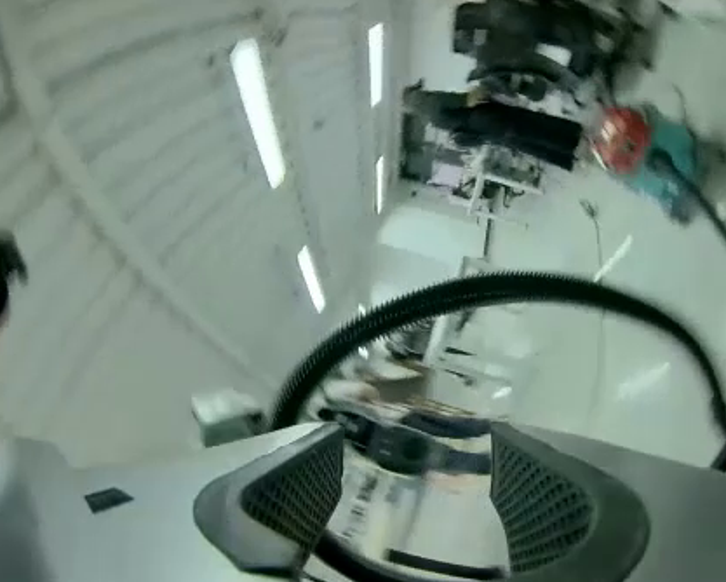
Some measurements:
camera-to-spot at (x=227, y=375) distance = 3.00 m
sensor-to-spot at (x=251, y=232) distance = 2.81 m
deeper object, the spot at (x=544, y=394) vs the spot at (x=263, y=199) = the spot at (x=263, y=199)
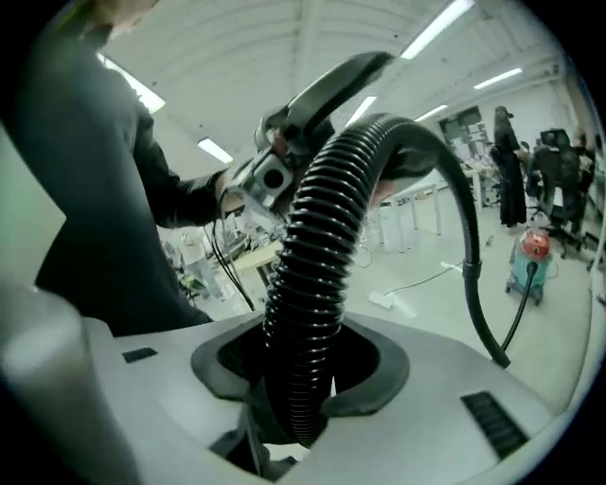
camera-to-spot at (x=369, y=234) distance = 2.71 m
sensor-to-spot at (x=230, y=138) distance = 2.40 m
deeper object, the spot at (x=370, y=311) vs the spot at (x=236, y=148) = the spot at (x=236, y=148)
